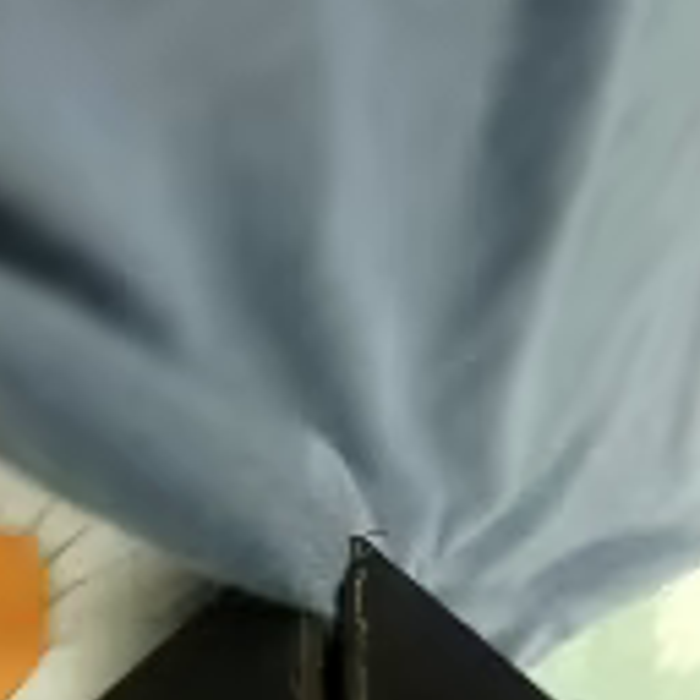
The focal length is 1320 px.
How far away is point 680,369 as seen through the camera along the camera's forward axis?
0.37 m

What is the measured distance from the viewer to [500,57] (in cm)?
26.6

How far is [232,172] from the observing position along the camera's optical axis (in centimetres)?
21.8

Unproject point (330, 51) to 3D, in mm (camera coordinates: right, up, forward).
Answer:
(-3, 51, 226)

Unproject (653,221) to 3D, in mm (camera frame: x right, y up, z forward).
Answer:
(76, 32, 331)

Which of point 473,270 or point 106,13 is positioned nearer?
point 106,13

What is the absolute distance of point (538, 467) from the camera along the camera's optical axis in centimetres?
32.2

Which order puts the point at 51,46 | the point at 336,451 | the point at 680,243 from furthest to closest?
the point at 680,243, the point at 336,451, the point at 51,46

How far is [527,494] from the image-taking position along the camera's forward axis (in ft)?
1.06

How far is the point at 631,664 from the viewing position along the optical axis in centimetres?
41.8

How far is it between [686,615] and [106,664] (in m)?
0.26

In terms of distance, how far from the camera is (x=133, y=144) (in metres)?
0.20

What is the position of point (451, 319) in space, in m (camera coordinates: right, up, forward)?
(0.021, 0.006, 0.277)

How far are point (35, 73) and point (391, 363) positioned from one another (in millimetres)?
101

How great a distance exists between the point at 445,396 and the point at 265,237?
7.0 centimetres

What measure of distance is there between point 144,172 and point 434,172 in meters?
0.08

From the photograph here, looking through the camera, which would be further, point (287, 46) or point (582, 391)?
point (582, 391)

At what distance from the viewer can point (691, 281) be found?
358 mm

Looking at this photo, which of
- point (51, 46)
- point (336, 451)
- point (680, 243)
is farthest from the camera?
point (680, 243)

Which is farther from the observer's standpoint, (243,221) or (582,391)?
(582,391)

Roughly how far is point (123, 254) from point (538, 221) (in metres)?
0.12

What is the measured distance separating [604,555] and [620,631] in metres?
0.05

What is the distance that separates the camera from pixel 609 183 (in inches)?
12.10
